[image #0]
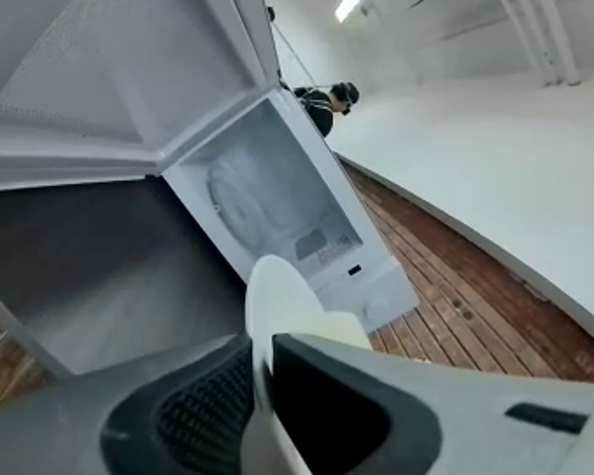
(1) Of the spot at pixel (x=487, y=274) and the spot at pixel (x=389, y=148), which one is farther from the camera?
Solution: The spot at pixel (x=389, y=148)
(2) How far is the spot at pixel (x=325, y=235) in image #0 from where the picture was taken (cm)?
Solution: 57.4 cm
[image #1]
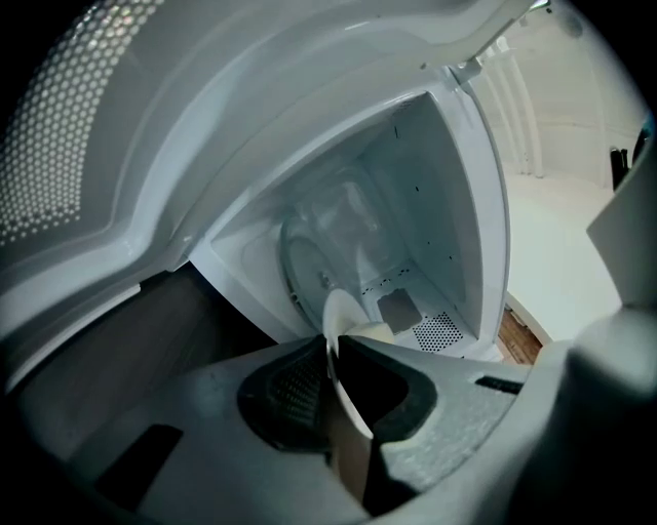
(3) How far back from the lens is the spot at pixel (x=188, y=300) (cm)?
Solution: 9.9 cm
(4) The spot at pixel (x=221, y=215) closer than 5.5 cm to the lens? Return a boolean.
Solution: False
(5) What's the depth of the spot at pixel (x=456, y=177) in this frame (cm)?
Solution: 8.5 cm
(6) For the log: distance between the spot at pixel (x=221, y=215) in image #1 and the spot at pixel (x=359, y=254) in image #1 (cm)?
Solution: 34.5 cm
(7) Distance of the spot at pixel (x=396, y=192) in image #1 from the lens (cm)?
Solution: 24.9 cm
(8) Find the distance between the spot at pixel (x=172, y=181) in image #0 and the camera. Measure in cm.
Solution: 38.3 cm
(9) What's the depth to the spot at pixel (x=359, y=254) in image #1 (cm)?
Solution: 39.7 cm
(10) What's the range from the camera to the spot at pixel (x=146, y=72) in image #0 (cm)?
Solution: 15.8 cm
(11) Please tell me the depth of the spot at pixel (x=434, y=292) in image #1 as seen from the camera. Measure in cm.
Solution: 27.0 cm
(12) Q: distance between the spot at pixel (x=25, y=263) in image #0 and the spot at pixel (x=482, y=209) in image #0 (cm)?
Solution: 139.6 cm
